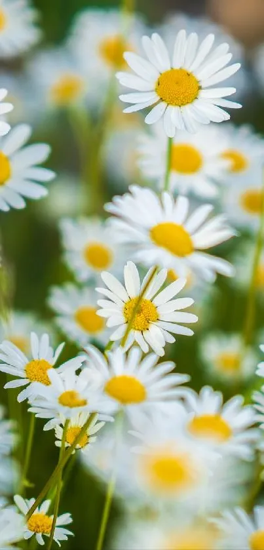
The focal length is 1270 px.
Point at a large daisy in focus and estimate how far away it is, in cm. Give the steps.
Pixel: (181, 82)
Edge pixels: (118, 78), (234, 88)
Span in the image = √((234 − 118)² + (88 − 78)²) = 116 px
True span ≈ 4.1 cm
Distance from the camera = focal length × true span ÷ span in the image = 1270 × 4.1 ÷ 116 = 44.9 cm
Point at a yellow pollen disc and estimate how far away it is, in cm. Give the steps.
Pixel: (210, 427)
Edge pixels: (188, 423), (231, 432)
Span in the image = √((231 − 188)² + (432 − 423)²) = 44 px
True span ≈ 1.4 cm
Distance from the camera = focal length × true span ÷ span in the image = 1270 × 1.4 ÷ 44 = 40.4 cm
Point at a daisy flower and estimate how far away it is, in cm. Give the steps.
Pixel: (169, 233)
Edge pixels: (107, 204), (232, 268)
Span in the image = √((232 − 107)² + (268 − 204)²) = 140 px
True span ≈ 4.6 cm
Distance from the camera = focal length × true span ÷ span in the image = 1270 × 4.6 ÷ 140 = 41.7 cm
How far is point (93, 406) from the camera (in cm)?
36.4
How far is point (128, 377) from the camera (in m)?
0.388
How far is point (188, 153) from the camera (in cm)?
58.7
